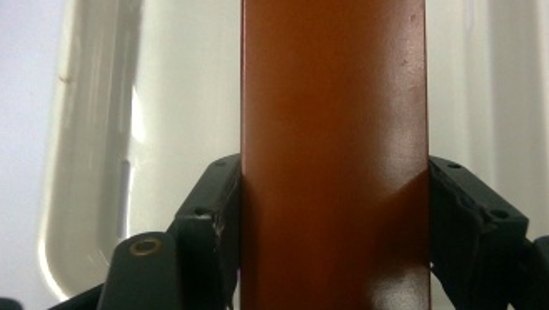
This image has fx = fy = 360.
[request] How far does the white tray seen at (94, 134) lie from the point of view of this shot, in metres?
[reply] 0.157
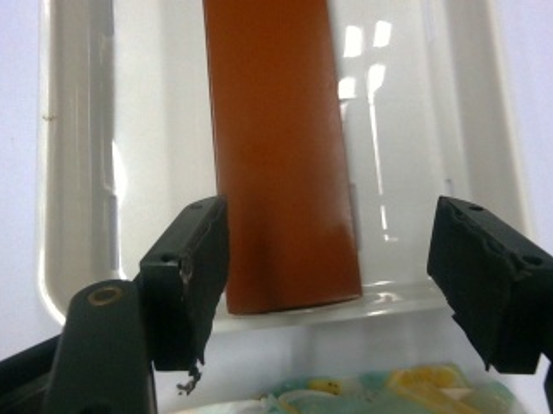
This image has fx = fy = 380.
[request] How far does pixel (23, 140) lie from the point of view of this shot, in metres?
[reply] 0.182
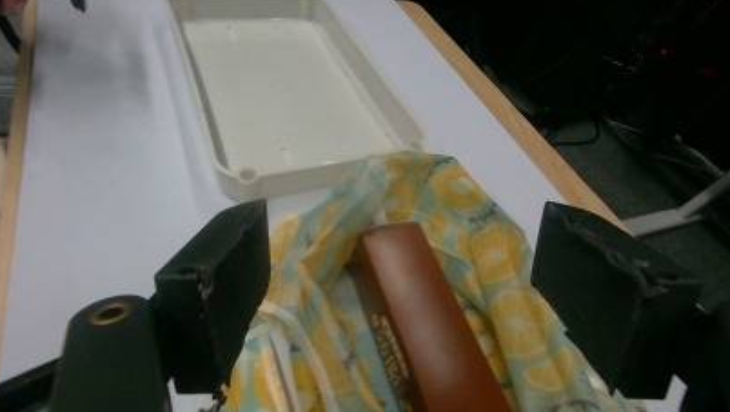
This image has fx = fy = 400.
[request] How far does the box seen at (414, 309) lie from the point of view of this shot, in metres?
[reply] 0.253
